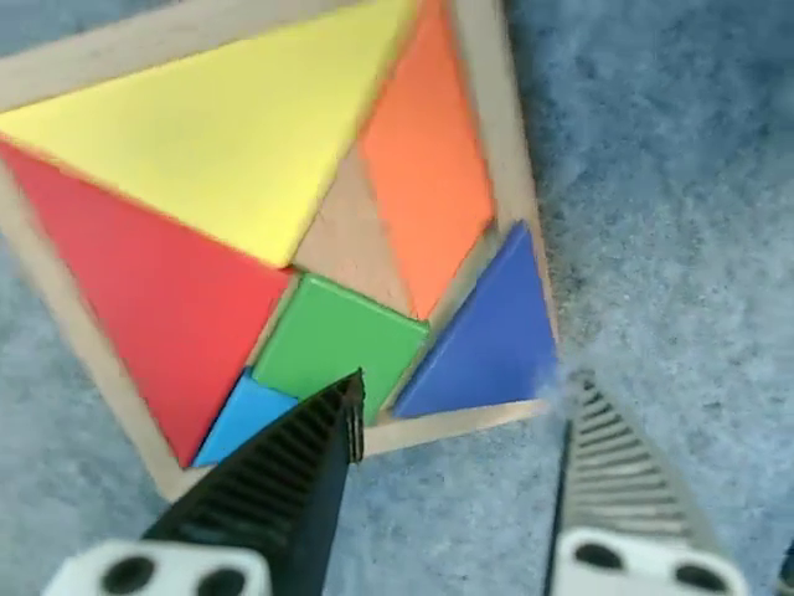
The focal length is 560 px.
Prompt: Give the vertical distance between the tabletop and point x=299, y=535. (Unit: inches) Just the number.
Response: 2.9

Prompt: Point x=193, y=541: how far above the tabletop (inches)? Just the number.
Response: 3.0

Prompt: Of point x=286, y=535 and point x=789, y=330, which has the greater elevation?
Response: point x=286, y=535

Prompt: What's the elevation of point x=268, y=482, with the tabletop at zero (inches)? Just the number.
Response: 2.5

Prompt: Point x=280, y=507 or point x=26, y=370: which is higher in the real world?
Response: point x=280, y=507

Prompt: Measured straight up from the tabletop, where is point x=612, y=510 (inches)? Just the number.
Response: 3.0

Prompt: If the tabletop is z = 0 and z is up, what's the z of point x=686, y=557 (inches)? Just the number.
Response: 3.3

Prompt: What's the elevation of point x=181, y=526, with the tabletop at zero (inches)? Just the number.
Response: 2.9

